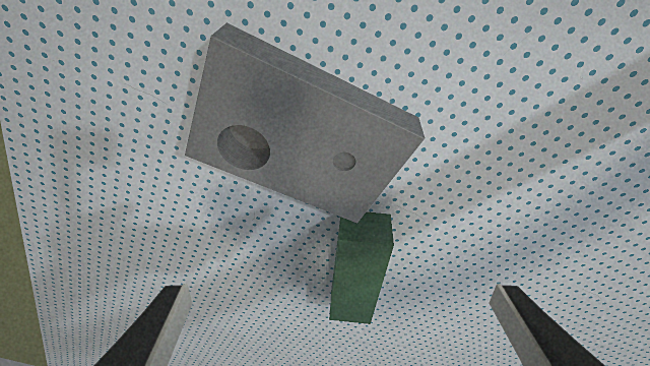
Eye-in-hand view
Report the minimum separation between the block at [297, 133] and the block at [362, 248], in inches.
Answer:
0.6
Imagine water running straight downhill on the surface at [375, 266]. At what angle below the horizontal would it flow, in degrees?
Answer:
0
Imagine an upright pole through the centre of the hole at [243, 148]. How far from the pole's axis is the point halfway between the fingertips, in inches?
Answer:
3.1
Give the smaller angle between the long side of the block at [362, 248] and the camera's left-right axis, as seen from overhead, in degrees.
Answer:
87
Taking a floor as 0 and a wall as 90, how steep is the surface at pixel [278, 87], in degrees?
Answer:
0
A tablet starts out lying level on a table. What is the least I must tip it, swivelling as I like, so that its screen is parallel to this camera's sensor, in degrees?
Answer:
40
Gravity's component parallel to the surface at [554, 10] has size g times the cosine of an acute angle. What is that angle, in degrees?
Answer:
90
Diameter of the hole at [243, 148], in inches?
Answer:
1.5
